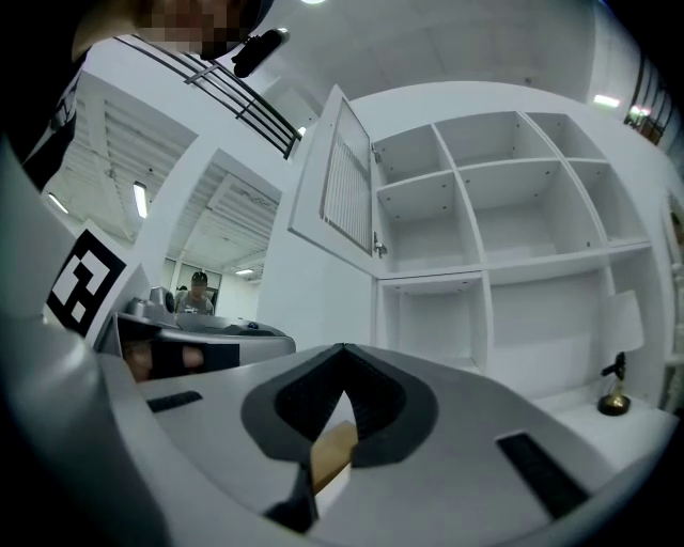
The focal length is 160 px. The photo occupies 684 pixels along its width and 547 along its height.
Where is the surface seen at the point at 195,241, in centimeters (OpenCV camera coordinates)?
(-385.7, -68.0, 330.4)

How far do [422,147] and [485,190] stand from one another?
354mm

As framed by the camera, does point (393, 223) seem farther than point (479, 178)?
Yes

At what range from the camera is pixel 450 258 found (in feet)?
1.854

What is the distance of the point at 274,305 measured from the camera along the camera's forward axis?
3.733ft

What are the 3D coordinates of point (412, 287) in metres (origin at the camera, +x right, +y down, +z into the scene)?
(0.206, 0.059, 0.459)

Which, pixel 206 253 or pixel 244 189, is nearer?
pixel 244 189

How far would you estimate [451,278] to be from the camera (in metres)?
0.349

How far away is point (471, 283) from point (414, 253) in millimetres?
305

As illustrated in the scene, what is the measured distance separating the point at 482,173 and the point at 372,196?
0.374 meters

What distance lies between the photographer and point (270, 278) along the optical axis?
1.250 metres

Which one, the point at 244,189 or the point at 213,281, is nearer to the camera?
the point at 244,189

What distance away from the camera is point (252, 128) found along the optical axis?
1517 mm

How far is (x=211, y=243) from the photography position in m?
3.486

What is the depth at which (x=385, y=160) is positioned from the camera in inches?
27.91

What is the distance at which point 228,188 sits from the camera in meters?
1.653

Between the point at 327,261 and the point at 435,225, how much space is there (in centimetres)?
59.6
